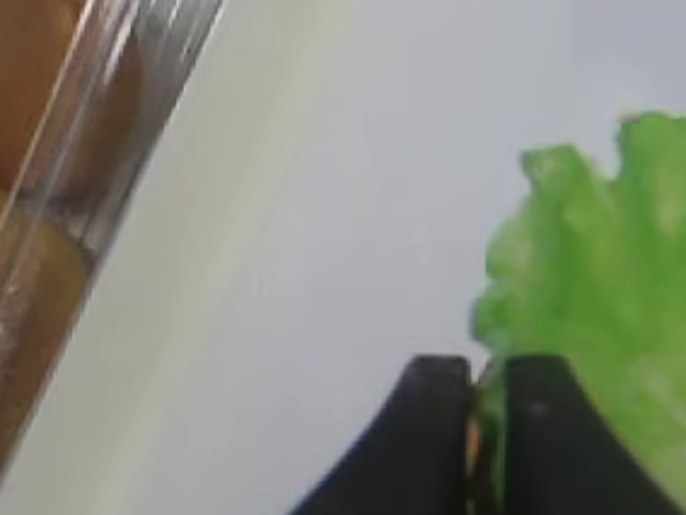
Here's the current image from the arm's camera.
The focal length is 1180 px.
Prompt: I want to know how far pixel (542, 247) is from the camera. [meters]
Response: That's 0.125 m.

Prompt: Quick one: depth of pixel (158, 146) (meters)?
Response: About 0.300 m from the camera.

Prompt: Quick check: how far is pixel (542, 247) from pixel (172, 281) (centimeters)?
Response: Somewhere around 19.8 cm.

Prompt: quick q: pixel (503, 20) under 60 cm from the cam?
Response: Yes

